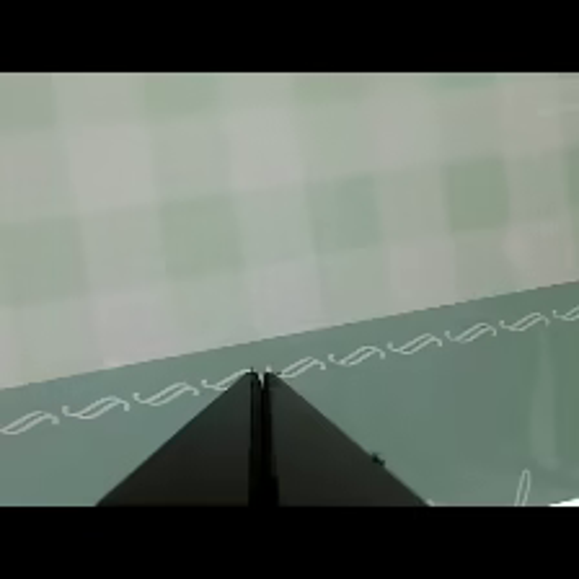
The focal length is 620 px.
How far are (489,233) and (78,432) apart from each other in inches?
9.65

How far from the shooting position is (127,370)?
1.013ft

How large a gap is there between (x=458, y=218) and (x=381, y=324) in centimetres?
7.4

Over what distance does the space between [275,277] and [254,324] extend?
2.6 cm

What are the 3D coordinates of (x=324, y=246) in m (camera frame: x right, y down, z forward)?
(0.029, -0.028, 0.328)

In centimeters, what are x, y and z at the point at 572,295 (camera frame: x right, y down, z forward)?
(17.8, -0.2, 36.5)

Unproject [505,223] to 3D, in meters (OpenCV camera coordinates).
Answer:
(0.134, -0.043, 0.352)

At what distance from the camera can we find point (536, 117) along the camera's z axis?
1.155ft

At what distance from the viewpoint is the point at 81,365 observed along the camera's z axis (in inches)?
11.96

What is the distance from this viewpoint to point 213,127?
31.1 centimetres

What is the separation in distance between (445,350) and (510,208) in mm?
89

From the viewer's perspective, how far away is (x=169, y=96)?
0.306m

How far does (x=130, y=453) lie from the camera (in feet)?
1.019

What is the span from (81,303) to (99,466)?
0.081 m

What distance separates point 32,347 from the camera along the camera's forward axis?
0.298 metres

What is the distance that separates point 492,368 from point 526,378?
0.91 inches

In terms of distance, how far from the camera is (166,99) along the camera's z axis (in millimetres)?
306

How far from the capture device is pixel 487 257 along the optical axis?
351 mm
